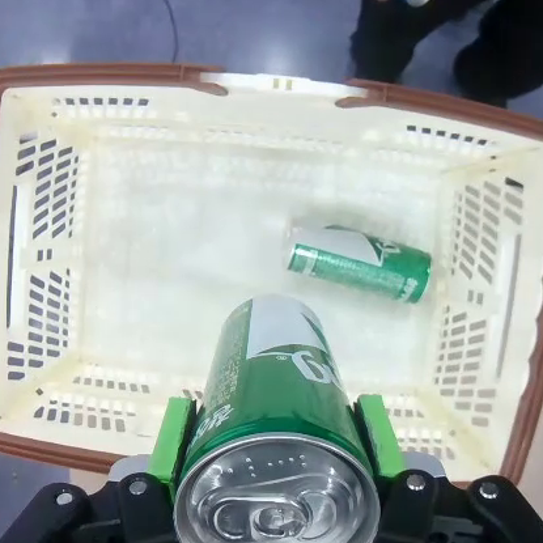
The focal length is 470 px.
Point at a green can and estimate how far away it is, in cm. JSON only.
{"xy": [339, 254], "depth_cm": 40.7}
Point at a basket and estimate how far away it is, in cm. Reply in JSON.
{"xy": [135, 191], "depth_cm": 45.8}
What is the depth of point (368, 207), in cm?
45.2
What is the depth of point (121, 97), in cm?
29.0
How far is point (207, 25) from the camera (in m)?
1.256
